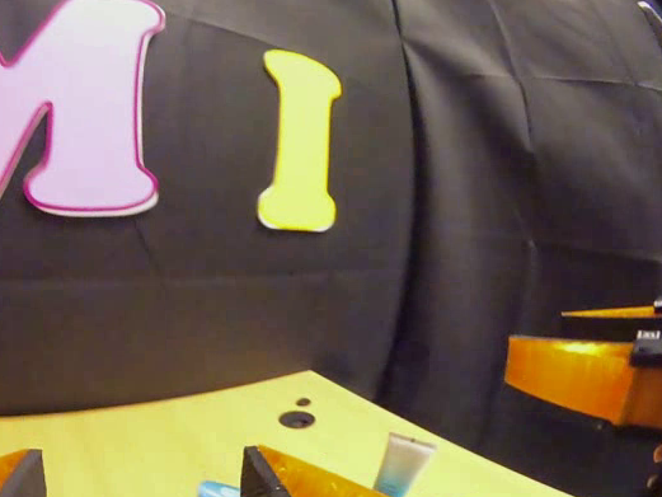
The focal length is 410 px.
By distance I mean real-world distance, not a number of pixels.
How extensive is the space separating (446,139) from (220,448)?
0.737 m

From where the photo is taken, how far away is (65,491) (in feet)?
0.887

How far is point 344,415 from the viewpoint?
567 mm

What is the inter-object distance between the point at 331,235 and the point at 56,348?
1.433 ft

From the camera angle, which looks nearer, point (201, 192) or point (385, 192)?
point (201, 192)

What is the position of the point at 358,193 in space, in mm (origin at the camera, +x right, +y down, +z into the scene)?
(51, -101, 684)

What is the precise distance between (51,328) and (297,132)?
0.449 m

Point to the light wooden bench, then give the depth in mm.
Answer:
(145,436), 403 mm

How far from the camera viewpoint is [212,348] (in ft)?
1.702

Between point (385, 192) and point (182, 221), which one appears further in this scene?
point (385, 192)

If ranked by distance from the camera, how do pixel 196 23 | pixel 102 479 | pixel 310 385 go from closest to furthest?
pixel 102 479, pixel 196 23, pixel 310 385

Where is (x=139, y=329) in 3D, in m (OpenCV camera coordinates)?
(-0.224, 0.112, 0.435)

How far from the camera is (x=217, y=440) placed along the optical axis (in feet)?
1.436

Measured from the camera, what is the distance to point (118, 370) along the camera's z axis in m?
0.425

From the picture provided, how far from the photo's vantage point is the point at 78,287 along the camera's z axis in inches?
14.72

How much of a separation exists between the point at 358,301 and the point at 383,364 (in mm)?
185

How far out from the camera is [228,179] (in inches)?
19.61

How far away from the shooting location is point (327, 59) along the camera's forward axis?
61.8 centimetres
